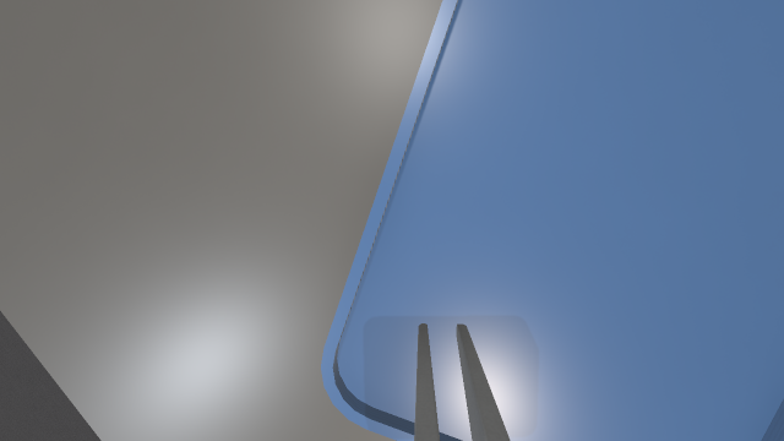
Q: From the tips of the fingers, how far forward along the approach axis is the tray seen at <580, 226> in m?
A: approximately 0.016 m
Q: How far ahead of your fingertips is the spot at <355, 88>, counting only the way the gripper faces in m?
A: approximately 0.040 m
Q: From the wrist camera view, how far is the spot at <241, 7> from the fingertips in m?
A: approximately 0.144 m
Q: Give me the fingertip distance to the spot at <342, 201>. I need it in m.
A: approximately 0.062 m
